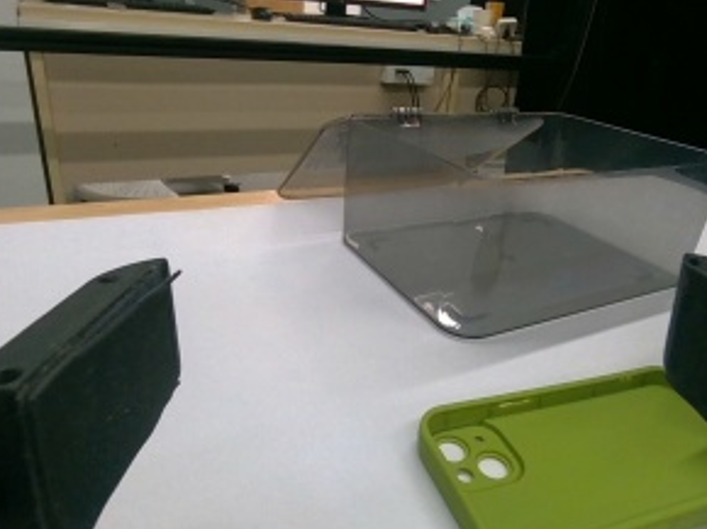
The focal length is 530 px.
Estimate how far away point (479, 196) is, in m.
0.273
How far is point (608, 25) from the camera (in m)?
1.440
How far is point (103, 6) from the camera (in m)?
1.365
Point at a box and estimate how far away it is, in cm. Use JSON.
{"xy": [525, 215], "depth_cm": 28.6}
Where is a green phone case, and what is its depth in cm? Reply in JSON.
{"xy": [591, 459], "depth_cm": 22.9}
